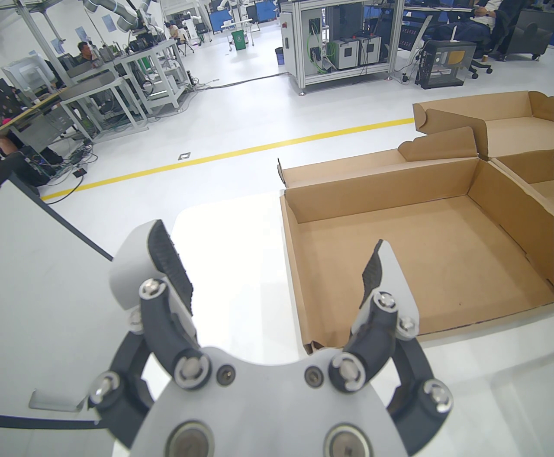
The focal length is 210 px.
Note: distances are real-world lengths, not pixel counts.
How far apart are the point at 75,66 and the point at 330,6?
12.148 feet

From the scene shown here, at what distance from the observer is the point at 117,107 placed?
3.277 metres

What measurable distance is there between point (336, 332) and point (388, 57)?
11.395 feet

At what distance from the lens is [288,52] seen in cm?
258.8

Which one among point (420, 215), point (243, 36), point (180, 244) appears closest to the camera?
point (420, 215)

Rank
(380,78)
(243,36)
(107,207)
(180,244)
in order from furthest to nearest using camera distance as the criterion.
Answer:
(243,36) → (380,78) → (107,207) → (180,244)

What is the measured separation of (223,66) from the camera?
4318mm

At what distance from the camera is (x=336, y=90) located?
2603mm

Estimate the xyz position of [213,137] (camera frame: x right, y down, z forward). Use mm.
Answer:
(-654, -1088, 2370)

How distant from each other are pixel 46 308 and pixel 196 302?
29.9 cm

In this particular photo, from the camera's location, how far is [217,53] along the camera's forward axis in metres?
5.025

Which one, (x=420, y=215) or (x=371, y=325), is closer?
(x=371, y=325)

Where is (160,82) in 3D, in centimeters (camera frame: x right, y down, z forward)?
(-164.3, -224.3, 297.7)

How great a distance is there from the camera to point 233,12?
5174 mm

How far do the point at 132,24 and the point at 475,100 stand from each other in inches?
150.26

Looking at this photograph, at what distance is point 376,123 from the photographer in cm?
194.8

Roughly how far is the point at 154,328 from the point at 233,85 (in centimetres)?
430.5

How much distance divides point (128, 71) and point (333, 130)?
2.969 m

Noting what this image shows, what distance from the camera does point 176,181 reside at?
76.29 inches

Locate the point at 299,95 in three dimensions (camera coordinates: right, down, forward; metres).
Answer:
(0.388, -1.817, 2.713)

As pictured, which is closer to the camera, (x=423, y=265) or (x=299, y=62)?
(x=423, y=265)

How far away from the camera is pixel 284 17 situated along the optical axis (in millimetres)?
2298

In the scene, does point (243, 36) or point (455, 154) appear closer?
point (455, 154)
